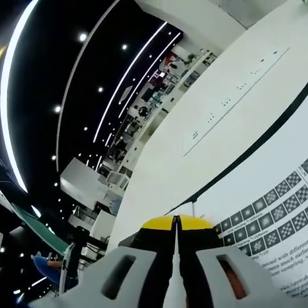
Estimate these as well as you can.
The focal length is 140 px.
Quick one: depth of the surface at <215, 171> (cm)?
15.0cm

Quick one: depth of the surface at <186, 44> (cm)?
518.7cm

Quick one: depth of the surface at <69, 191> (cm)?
392.6cm

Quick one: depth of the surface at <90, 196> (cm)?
373.8cm

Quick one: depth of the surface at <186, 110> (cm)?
46.8cm

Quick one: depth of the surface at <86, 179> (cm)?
410.7cm

